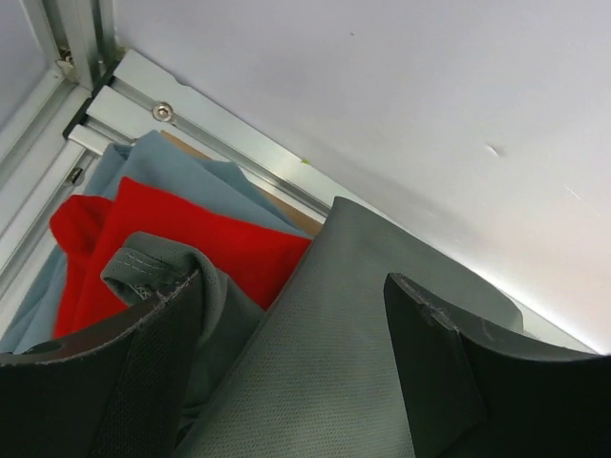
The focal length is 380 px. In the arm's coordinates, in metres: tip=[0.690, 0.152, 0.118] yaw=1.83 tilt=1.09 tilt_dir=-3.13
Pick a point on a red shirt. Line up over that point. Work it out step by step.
Red shirt: pixel (260, 257)
Going straight down, the gripper lands at: (269, 278)
Offset right in the image: about -0.004 m
Offset up in the image: about 0.010 m
Image right, in the arm's axes = (cos(yaw), sin(yaw)) = (cos(1.83), sin(1.83)) = (-0.256, 0.967)
Image up, in the arm's axes = (-sin(yaw), cos(yaw)) = (-0.967, -0.256)
Move = offset right * image right + offset up * image up = -0.004 * (-0.256, 0.967) + 0.010 * (-0.967, -0.256) = (-0.009, -0.006) m
New position = tip + move = (0.690, 0.152) + (-0.009, -0.006) = (0.681, 0.146) m
Length of the move = sqrt((-0.009)^2 + (-0.006)^2) = 0.011 m
Lined up before the move (within 0.02 m)? 0.011 < 0.02, so yes
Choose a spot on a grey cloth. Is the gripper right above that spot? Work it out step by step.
Grey cloth: pixel (312, 388)
Going straight down, the gripper lands at: (269, 278)
Offset right in the image: about 0.006 m
Offset up in the image: about -0.043 m
Image right, in the arm's axes = (cos(yaw), sin(yaw)) = (cos(1.83), sin(1.83)) = (-0.256, 0.967)
Image up, in the arm's axes = (-sin(yaw), cos(yaw)) = (-0.967, -0.256)
Move = offset right * image right + offset up * image up = 0.006 * (-0.256, 0.967) + (-0.043) * (-0.967, -0.256) = (0.040, 0.017) m
New position = tip + move = (0.690, 0.152) + (0.040, 0.017) = (0.730, 0.169) m
Length of the move = sqrt(0.040^2 + 0.017^2) = 0.043 m
Lined up (within 0.02 m)? 0.043 >= 0.02, so no
